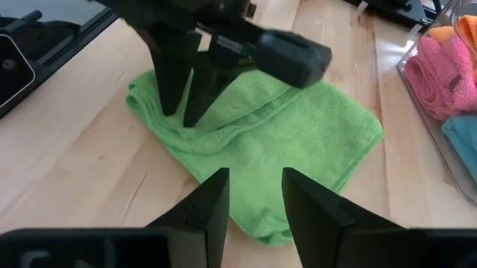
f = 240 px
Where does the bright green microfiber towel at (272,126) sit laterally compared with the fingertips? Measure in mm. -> 25 mm to the right
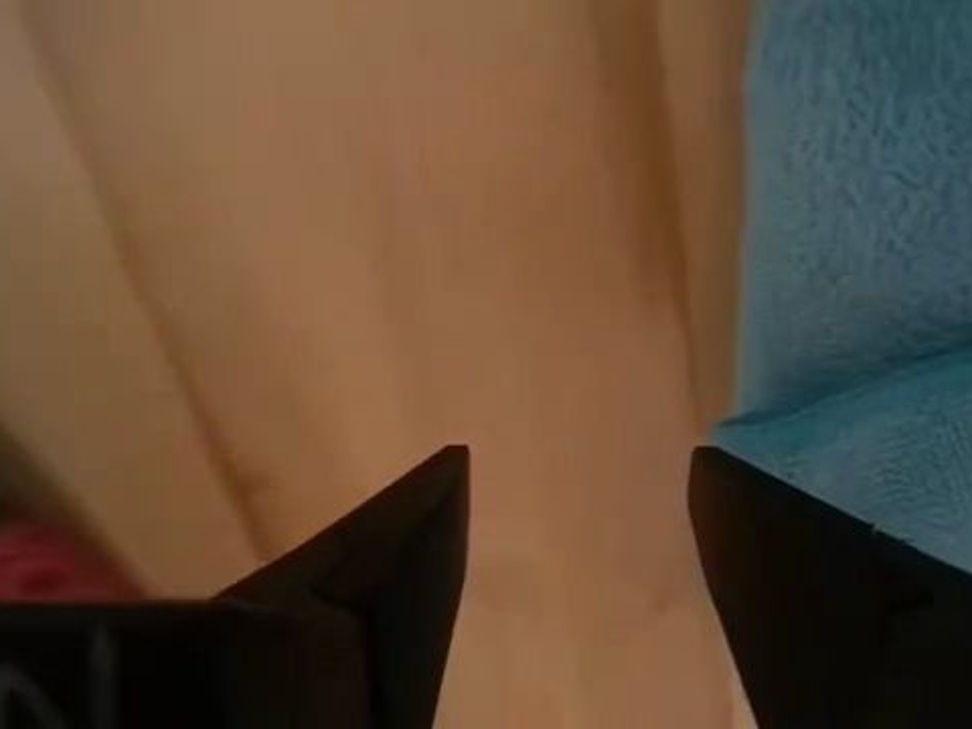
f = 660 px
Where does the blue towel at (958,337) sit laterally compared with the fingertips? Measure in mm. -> 81 mm to the right
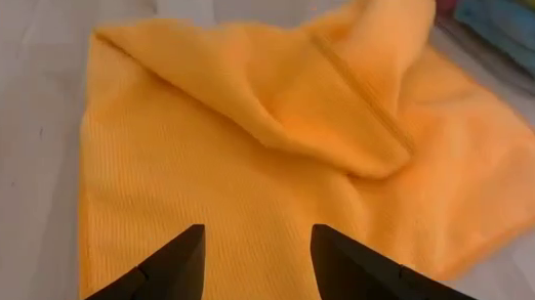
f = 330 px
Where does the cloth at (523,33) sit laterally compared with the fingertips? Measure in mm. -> 195 mm to the right
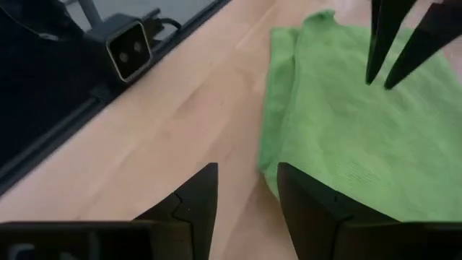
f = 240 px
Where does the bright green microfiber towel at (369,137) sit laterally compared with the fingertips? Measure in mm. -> 110 mm to the right
